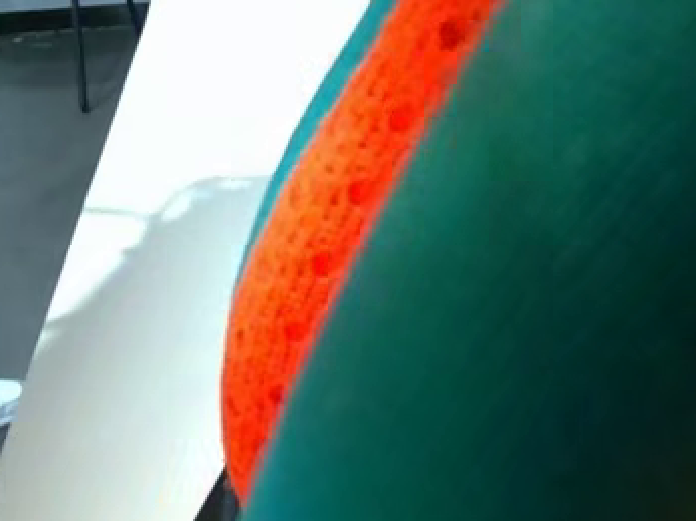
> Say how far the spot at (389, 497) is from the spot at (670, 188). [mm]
Roughly 30 millimetres.
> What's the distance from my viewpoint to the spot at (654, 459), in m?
Close to 0.061 metres.
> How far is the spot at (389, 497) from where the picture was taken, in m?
Estimated at 0.061 metres.
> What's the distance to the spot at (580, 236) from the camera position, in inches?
Its depth is about 2.2 inches.
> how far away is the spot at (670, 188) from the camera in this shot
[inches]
I'd estimate 2.2 inches.
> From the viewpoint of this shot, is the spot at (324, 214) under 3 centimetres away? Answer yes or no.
no
